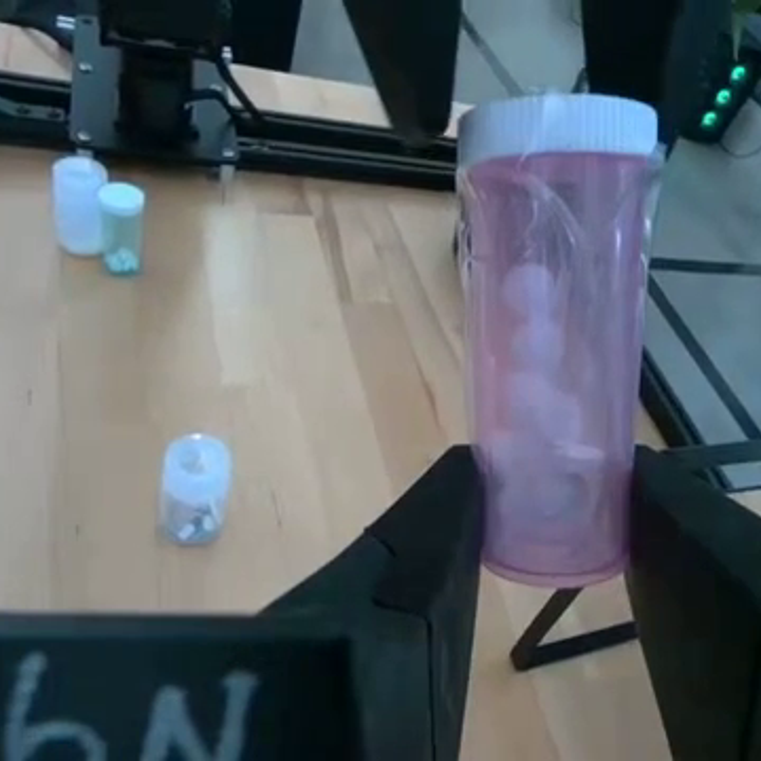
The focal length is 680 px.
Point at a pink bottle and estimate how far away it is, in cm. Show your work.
Pixel: (559, 159)
Edges: (560, 96), (560, 586)
Apparent size = 586 - 96 = 490 px
Actual size ≈ 6.4 cm
Depth = focal length * actual size / apparent size = 680 * 6.4 / 490 = 8.9 cm
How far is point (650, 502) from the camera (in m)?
0.09
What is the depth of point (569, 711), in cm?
38.1
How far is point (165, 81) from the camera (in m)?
0.53
